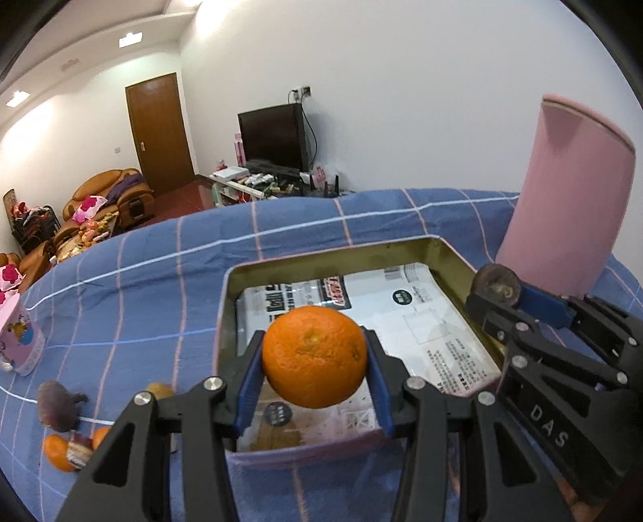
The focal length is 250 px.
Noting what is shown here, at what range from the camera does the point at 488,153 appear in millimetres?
691

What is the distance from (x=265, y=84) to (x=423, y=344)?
2.035 metres

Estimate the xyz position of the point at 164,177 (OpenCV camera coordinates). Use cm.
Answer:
(-248.6, -160.9, 329.6)

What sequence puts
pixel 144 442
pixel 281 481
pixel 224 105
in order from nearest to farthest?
1. pixel 144 442
2. pixel 281 481
3. pixel 224 105

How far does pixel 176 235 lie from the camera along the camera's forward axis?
0.240m

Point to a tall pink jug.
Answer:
[570,193]

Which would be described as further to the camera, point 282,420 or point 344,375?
point 282,420

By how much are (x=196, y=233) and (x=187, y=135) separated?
4.246 m

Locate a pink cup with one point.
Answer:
[20,341]

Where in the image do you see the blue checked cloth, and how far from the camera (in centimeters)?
[141, 288], 22.5 centimeters

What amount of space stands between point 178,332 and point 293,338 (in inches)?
6.59

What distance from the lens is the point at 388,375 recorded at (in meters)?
0.080

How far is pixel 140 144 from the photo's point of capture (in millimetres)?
2746

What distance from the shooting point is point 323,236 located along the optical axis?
0.244 metres

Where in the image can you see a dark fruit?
(58, 405)

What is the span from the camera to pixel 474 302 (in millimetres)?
120

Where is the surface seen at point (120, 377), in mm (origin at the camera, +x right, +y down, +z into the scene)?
(-179, 95, 160)

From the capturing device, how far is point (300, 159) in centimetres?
137.4

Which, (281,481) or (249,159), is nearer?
(281,481)

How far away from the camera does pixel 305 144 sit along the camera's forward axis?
132.3 centimetres

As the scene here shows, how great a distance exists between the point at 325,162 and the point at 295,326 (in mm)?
1513

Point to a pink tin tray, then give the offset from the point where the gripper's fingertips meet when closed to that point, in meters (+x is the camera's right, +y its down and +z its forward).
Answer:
(454,261), offset (0.127, -0.047, 0.066)
